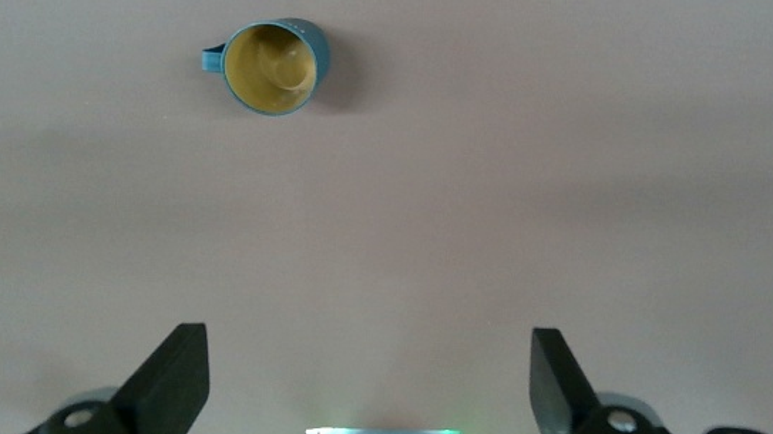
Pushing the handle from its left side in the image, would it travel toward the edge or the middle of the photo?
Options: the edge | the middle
the middle
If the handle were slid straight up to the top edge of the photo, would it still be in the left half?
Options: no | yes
yes
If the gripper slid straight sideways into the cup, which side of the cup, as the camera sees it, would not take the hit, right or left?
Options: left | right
left
